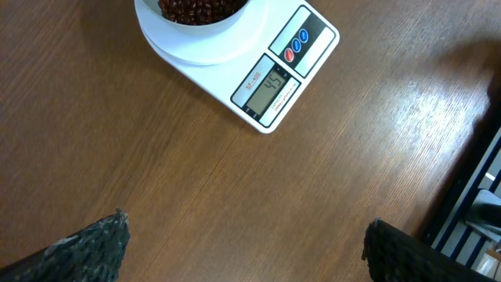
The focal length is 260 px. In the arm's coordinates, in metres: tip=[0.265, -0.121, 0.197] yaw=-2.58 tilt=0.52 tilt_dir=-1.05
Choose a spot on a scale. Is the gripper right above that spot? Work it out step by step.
Scale: pixel (253, 63)
Going straight down, the gripper lands at: (245, 180)
Gap right in the image: about 0.007 m
Gap up in the image: about 0.134 m
Image right, in the arm's axes = (cos(yaw), sin(yaw)) = (cos(-2.58), sin(-2.58)) = (-0.846, -0.533)
Image up, in the arm's axes = (-sin(yaw), cos(yaw)) = (0.533, -0.846)
Move = gap right * image right + gap up * image up = 0.007 * (-0.846, -0.533) + 0.134 * (0.533, -0.846) = (0.066, -0.117) m
Target = tip + move = (0.265, -0.121) + (0.066, -0.117) = (0.331, -0.238) m
Length of the move = sqrt(0.066^2 + (-0.117)^2) = 0.134 m
Lined up (within 0.02 m)? 0.134 >= 0.02, so no
